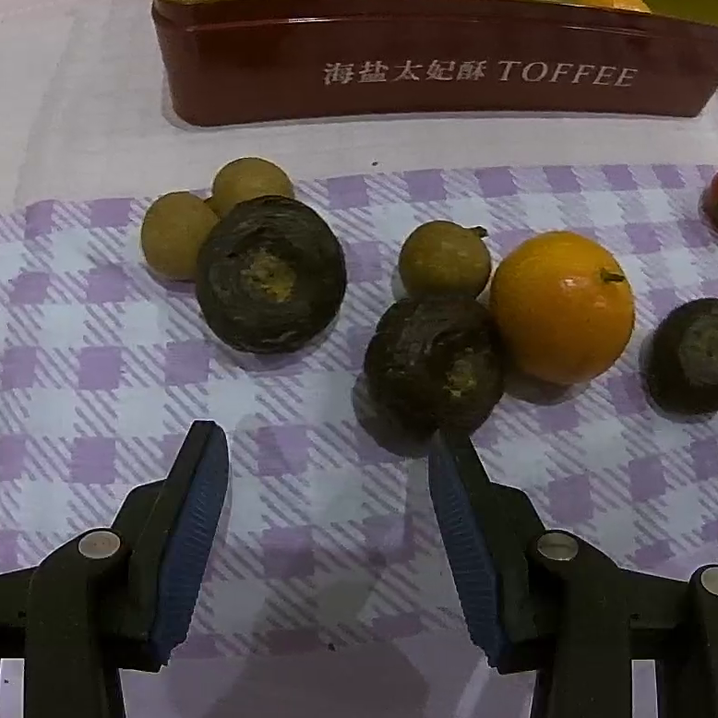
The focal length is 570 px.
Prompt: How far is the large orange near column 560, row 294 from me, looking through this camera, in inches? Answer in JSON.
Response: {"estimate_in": 5.1}

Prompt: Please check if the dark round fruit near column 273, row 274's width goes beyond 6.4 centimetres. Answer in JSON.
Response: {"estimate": false}

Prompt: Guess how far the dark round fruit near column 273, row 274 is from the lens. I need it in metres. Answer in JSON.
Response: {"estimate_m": 0.139}

